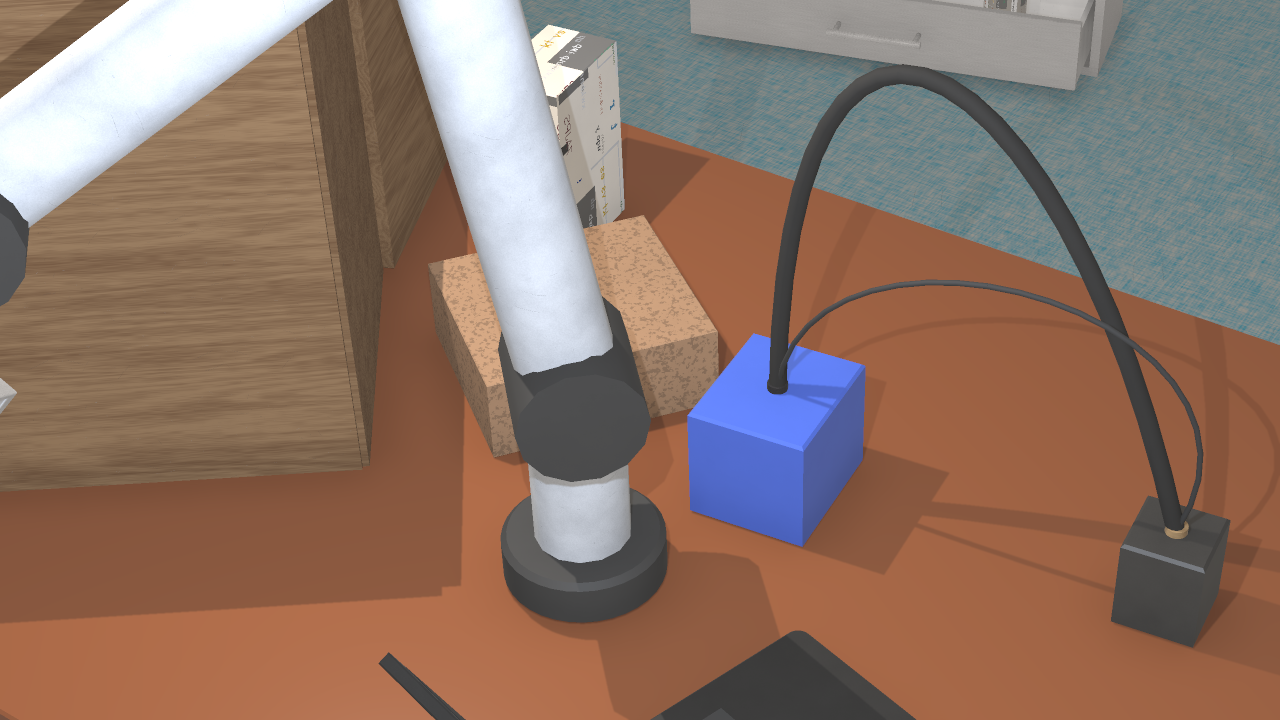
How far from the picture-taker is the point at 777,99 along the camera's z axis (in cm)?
327.9

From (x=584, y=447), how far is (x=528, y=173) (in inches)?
7.57

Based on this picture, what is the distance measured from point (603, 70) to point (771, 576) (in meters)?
0.453

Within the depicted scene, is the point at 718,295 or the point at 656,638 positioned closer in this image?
the point at 656,638

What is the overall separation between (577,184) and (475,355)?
221mm

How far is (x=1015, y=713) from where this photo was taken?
1.343 metres

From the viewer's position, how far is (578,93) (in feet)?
5.458

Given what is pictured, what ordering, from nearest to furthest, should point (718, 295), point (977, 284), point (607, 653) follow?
1. point (977, 284)
2. point (607, 653)
3. point (718, 295)

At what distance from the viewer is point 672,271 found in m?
1.610

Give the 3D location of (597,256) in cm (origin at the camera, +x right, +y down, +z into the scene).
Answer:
(-3.1, -7.6, 162.9)

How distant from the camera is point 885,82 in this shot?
4.256 feet

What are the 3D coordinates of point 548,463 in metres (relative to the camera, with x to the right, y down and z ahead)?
(-0.056, 0.063, 1.340)

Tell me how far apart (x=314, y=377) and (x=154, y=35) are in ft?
1.329

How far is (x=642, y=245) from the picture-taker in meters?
1.638

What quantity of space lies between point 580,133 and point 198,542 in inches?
17.10

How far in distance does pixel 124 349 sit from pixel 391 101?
32.5 centimetres

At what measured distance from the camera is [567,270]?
1.278 m

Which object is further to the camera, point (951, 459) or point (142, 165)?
point (951, 459)

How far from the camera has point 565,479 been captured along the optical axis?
134.9 centimetres

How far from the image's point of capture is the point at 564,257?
4.175 ft

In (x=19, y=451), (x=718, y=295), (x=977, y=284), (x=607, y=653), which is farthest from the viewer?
(x=718, y=295)

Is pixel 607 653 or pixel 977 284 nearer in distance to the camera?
pixel 977 284

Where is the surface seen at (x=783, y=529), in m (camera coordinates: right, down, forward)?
(0.095, 0.112, 1.464)
